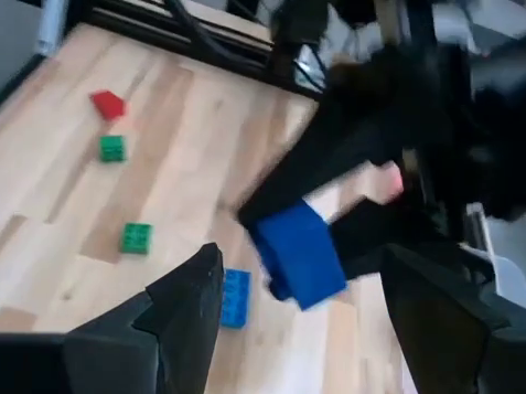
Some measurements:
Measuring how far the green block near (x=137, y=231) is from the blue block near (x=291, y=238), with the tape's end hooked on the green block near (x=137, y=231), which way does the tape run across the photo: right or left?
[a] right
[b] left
a
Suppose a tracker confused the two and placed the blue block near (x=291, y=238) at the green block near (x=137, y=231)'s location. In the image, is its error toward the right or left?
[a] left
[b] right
a
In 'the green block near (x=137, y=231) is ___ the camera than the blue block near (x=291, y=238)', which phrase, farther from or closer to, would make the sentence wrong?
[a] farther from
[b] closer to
b
